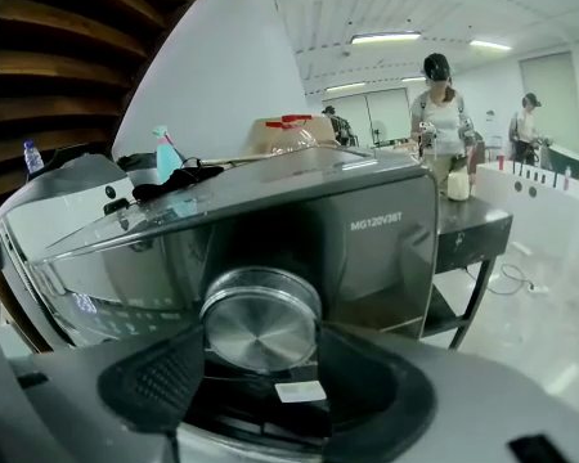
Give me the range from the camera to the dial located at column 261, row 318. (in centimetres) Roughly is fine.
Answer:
About 9 centimetres.
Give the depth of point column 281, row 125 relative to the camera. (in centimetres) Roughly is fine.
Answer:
76 centimetres.
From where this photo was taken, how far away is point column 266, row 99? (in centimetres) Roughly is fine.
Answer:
Close to 132 centimetres.
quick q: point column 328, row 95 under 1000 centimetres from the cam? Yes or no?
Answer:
yes
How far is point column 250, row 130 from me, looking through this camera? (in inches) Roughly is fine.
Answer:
Roughly 55 inches from the viewpoint.
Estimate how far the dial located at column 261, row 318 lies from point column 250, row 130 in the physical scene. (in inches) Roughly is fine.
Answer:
Estimated: 62 inches.
